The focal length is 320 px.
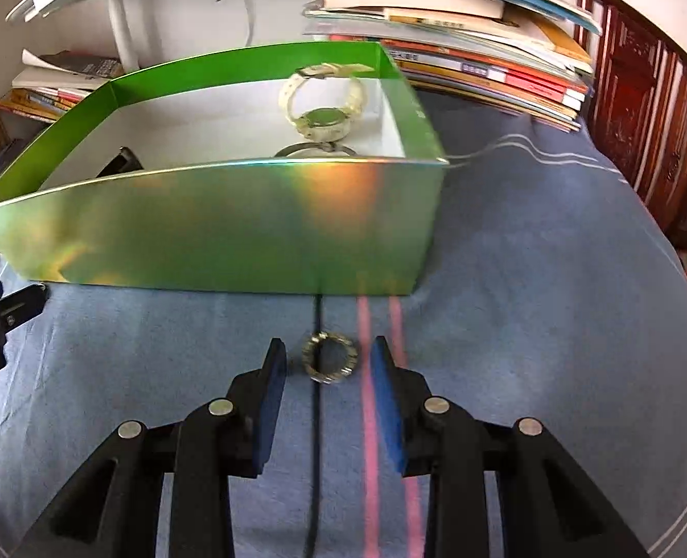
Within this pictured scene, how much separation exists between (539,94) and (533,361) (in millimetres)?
295

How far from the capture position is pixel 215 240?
0.116m

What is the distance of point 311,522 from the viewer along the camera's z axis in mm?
89

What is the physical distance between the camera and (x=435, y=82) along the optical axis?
10.94 inches

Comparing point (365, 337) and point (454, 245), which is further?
point (454, 245)

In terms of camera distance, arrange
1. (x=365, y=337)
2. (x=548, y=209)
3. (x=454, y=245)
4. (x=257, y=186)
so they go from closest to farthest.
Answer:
1. (x=257, y=186)
2. (x=365, y=337)
3. (x=454, y=245)
4. (x=548, y=209)

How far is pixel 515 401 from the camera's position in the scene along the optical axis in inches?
4.51

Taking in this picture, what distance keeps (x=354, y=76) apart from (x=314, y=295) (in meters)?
0.171

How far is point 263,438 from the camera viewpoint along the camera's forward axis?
7.5 cm

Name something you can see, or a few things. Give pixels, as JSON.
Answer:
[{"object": "studded ring", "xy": [330, 358]}]

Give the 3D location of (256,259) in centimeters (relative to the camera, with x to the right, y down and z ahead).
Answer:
(-3.5, -0.8, 12.5)

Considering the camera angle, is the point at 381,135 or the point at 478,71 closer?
the point at 381,135

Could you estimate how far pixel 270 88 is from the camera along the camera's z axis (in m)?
0.239

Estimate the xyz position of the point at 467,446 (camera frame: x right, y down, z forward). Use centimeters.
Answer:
(2.9, 4.0, 6.3)

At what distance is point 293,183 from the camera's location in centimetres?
9.5

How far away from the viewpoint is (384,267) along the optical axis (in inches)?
5.11

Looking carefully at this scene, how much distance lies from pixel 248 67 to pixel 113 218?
19.9 cm

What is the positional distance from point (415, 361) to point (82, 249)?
168 millimetres
